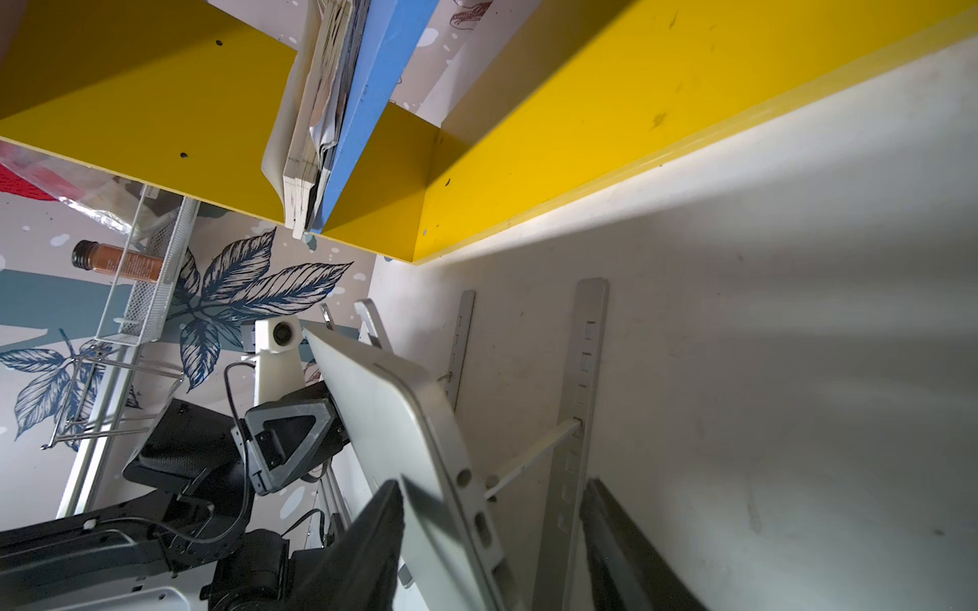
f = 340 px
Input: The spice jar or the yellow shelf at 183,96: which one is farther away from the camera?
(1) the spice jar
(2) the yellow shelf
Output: (1)
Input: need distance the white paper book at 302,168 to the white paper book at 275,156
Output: 0.9 inches
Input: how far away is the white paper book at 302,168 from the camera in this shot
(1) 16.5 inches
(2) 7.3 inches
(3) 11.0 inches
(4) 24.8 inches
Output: (3)
